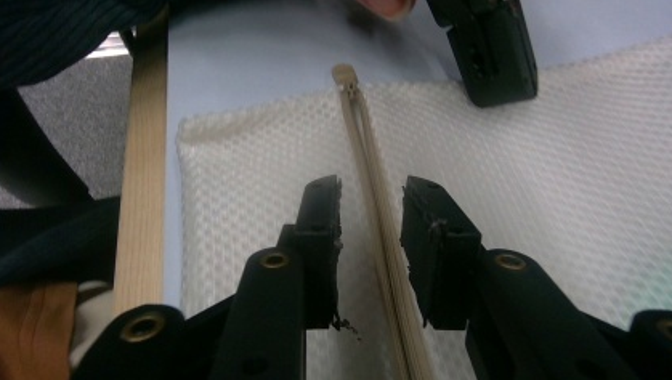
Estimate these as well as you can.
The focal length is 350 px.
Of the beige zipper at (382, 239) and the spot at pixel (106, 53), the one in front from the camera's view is the beige zipper at (382, 239).
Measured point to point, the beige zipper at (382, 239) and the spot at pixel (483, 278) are 6 cm apart.
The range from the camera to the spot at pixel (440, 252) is 7 cm.
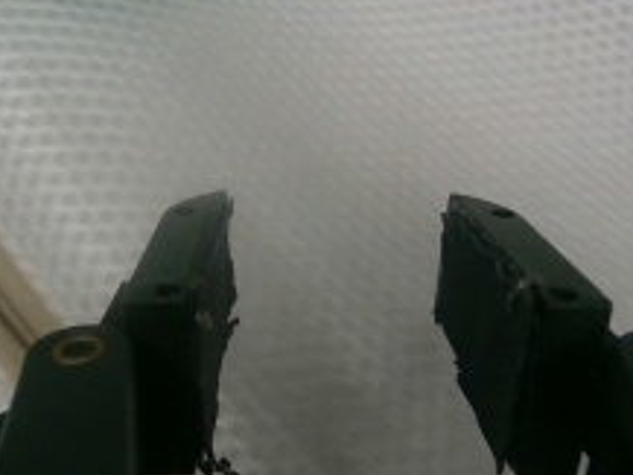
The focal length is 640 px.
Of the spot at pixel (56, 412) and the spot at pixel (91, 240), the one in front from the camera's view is the spot at pixel (56, 412).
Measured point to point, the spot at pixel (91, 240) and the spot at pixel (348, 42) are 8 cm apart.
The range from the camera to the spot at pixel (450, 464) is 13 cm.
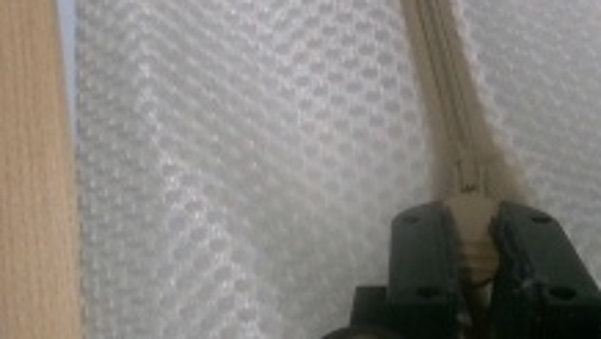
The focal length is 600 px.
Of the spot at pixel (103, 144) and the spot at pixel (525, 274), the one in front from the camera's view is the spot at pixel (525, 274).
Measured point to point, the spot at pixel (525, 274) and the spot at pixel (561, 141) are 6 cm apart.
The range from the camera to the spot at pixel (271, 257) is 10 cm.
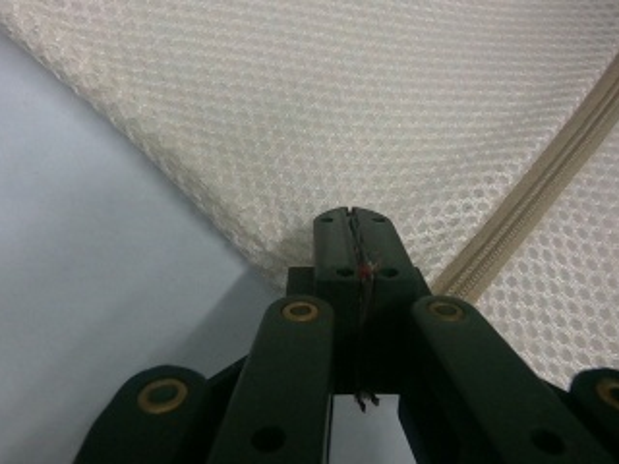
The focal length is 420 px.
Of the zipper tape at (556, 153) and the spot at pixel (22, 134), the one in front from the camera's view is the spot at pixel (22, 134).
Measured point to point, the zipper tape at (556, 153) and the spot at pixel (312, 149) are 8 cm apart.
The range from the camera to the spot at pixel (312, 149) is 12 cm.
